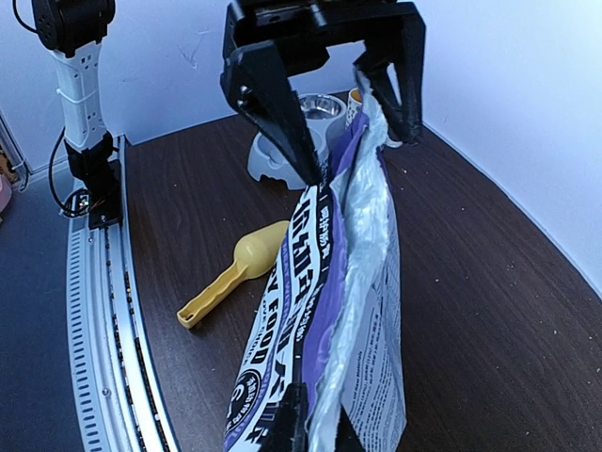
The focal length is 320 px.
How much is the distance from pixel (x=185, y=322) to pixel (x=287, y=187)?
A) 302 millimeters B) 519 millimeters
A

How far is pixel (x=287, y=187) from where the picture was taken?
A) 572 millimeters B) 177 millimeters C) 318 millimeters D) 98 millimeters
A

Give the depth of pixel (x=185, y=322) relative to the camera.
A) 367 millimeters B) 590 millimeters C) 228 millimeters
A

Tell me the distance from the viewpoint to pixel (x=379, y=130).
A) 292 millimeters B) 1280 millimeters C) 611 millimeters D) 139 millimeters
D

